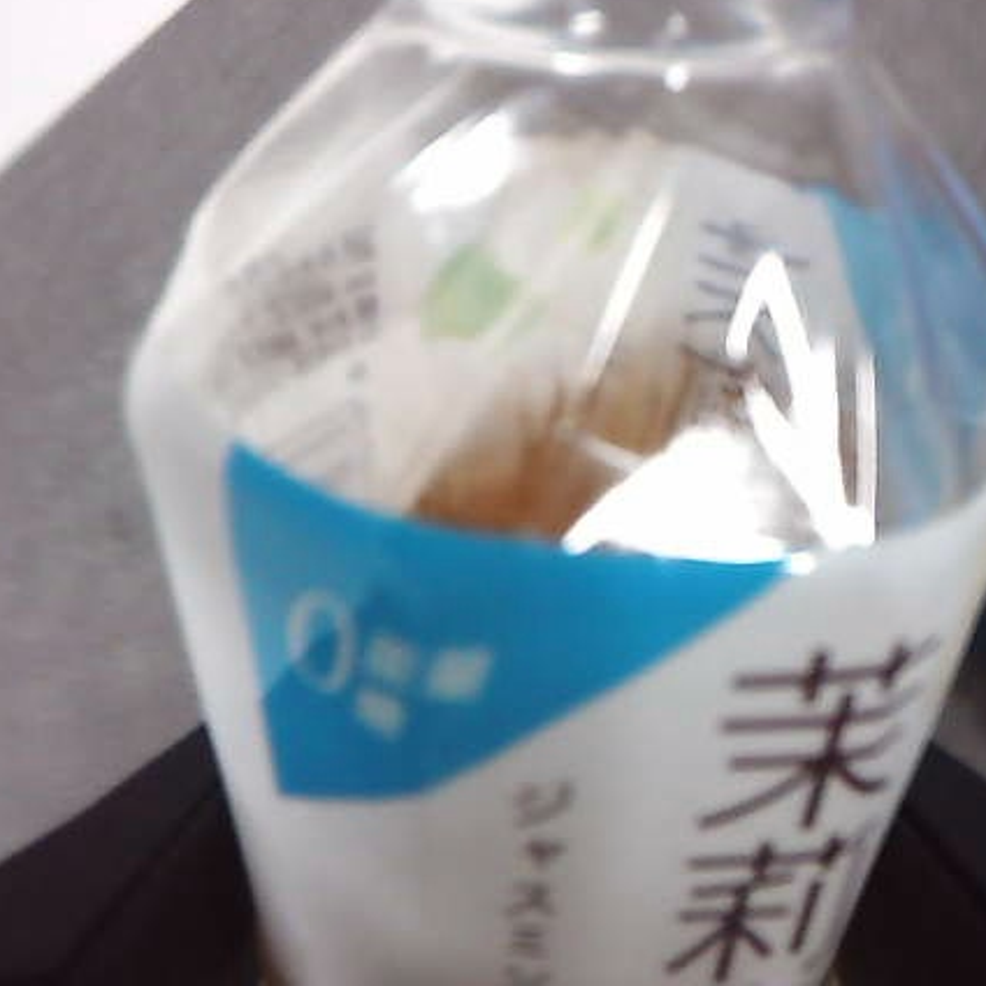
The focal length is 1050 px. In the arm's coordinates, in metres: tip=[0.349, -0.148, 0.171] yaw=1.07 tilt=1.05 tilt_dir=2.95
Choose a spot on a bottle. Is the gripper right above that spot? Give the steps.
Bottle: at (604, 569)
Going straight down, the gripper lands at: (557, 685)
Gap right in the picture ≈ 0.035 m
Gap up in the picture ≈ -0.022 m, ignoring height (the point only appears above the landing spot because of the viewpoint)
Picture right, in the arm's axes = (cos(yaw), sin(yaw)) = (cos(1.07), sin(1.07)) = (0.480, 0.877)
Picture up, in the arm's axes = (-sin(yaw), cos(yaw)) = (-0.877, 0.480)
Move = gap right × picture right + gap up × picture up = 0.035 × (0.480, 0.877) + (-0.022) × (-0.877, 0.480) = (0.036, 0.020) m
New position = tip + move = (0.349, -0.148) + (0.036, 0.020) = (0.385, -0.128) m
Distance to move = √(0.036² + 0.020²) = 0.041 m
Lined up (within 0.02 m)? 0.041 ≥ 0.02, so no
